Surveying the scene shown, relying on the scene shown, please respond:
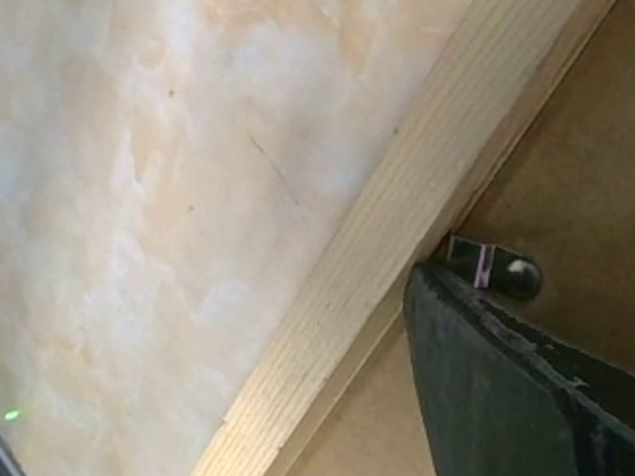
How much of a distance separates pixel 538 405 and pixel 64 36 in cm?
18.5

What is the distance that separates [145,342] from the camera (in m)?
0.23

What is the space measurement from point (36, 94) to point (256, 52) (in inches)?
3.80

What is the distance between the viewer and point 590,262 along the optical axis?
0.13 m

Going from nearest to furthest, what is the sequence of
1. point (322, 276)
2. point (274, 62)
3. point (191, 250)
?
point (322, 276) < point (274, 62) < point (191, 250)

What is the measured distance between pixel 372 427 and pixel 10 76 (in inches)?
6.51

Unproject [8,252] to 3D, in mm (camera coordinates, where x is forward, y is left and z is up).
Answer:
(280, 104, -5)

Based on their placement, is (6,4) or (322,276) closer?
(322,276)

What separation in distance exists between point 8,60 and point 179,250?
3.75 inches

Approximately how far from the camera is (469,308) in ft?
0.41

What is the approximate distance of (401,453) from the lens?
166mm

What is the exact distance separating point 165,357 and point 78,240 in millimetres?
47

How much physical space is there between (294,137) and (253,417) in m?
0.06

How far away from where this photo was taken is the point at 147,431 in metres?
0.24

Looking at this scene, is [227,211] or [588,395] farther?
[227,211]

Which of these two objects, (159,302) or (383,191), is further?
(159,302)

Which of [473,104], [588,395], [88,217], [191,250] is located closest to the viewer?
[588,395]

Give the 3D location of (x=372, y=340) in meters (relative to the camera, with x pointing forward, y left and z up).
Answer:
(0.164, -0.010, -0.019)

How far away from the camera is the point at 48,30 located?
24.1cm

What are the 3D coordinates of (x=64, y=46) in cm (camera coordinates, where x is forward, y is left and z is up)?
(23.7, 7.3, 5.5)

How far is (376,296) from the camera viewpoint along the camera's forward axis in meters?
0.16

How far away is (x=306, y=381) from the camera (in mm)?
168

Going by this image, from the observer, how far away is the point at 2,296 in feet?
0.95
